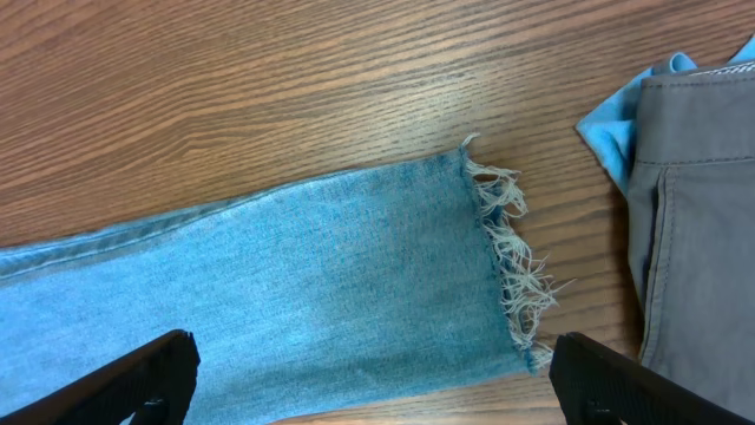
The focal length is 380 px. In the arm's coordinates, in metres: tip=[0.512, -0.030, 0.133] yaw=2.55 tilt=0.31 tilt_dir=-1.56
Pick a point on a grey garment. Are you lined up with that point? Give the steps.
Grey garment: at (690, 196)
Spot straight below the gripper: (416, 230)
Error right in the picture ≈ 0.122 m
Error up in the picture ≈ 0.029 m
Picture right, in the arm's axes = (cos(yaw), sin(yaw)) = (cos(2.55), sin(2.55)) = (-0.830, 0.558)
Picture up, in the arm's axes = (-sin(yaw), cos(yaw)) = (-0.558, -0.830)
Move = error right * picture right + error up * picture up = 0.122 * (-0.830, 0.558) + 0.029 * (-0.558, -0.830) = (-0.117, 0.044) m
Goal = tip + move = (0.512, -0.030) + (-0.117, 0.044) = (0.395, 0.014) m
Length of the move = sqrt((-0.117)^2 + 0.044^2) = 0.125 m
Lined up (within 0.02 m)? 0.125 >= 0.02, so no
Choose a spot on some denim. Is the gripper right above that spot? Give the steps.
Denim: at (328, 276)
Spot straight below the gripper: (416, 230)
Error right in the picture ≈ -0.055 m
Error up in the picture ≈ -0.033 m
Picture right, in the arm's axes = (cos(yaw), sin(yaw)) = (cos(2.55), sin(2.55)) = (-0.830, 0.558)
Picture up, in the arm's axes = (-sin(yaw), cos(yaw)) = (-0.558, -0.830)
Move = error right * picture right + error up * picture up = -0.055 * (-0.830, 0.558) + (-0.033) * (-0.558, -0.830) = (0.064, -0.003) m
Goal = tip + move = (0.512, -0.030) + (0.064, -0.003) = (0.576, -0.033) m
Length of the move = sqrt(0.064^2 + (-0.003)^2) = 0.064 m
Lined up (within 0.02 m)? 0.064 >= 0.02, so no
